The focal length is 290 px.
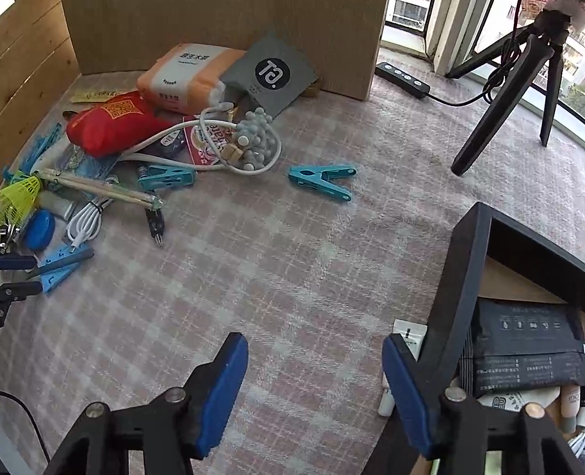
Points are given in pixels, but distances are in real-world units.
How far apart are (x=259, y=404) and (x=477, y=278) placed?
0.156 metres

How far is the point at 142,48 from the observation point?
28.5 cm

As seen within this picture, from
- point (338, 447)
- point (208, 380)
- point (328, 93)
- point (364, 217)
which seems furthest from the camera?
point (328, 93)

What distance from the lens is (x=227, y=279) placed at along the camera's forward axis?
0.197 meters

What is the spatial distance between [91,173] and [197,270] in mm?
151

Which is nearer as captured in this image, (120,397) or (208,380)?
(208,380)

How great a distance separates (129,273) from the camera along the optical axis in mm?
207

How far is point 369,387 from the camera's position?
163 mm

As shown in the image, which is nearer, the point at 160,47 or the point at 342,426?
the point at 342,426

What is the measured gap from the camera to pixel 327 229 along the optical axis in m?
0.204

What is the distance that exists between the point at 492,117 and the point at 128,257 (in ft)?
1.029

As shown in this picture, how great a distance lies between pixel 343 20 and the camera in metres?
0.197

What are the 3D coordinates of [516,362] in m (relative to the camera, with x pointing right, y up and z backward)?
(0.151, -0.083, -0.140)

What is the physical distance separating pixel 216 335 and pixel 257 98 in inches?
7.77

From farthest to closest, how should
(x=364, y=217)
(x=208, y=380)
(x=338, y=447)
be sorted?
(x=364, y=217)
(x=338, y=447)
(x=208, y=380)

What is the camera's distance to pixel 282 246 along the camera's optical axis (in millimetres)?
202

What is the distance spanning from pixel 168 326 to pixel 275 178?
13.6 centimetres

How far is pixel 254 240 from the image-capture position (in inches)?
8.10

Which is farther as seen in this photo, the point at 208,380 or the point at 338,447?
the point at 338,447

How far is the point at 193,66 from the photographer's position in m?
0.229

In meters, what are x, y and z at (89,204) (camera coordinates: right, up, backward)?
(-0.192, 0.035, -0.226)

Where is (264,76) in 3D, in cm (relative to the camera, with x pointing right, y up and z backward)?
(-2.8, 14.8, -23.8)

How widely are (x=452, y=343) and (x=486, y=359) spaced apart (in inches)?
1.88
